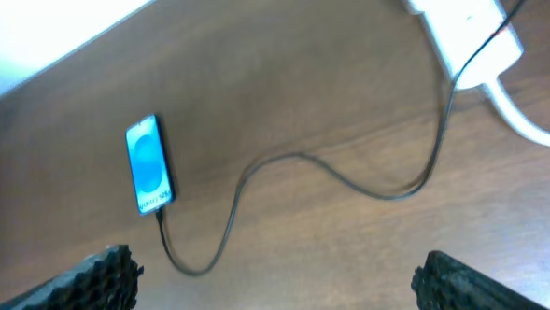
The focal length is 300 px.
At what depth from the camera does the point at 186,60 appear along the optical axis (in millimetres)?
539

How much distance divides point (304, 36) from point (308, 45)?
17 mm

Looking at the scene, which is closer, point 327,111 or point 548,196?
point 548,196

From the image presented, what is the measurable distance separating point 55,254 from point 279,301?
0.461 meters

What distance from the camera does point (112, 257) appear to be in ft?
0.280

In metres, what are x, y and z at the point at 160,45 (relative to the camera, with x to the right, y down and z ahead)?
(-0.218, -0.208, 0.575)

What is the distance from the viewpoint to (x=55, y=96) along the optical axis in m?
0.679

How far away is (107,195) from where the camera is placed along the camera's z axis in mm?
552

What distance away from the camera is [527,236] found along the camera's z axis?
301mm

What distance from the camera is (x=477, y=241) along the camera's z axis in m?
0.318

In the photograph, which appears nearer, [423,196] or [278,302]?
[423,196]

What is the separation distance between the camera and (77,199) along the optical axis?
0.584 meters

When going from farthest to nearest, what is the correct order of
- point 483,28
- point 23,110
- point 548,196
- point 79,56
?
point 23,110, point 79,56, point 483,28, point 548,196

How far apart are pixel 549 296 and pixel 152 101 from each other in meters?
0.603

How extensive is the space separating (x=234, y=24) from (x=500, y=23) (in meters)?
0.374

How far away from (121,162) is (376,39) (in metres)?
0.473

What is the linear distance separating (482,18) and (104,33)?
690 mm

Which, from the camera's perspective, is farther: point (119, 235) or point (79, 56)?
point (79, 56)

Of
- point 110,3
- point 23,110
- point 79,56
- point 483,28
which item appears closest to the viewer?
point 483,28

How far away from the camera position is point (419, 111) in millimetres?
365

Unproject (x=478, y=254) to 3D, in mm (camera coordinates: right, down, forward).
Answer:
(216, 105, 315)

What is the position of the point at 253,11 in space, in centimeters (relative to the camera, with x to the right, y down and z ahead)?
(-3.5, -23.8, 50.0)

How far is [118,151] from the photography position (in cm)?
56.4
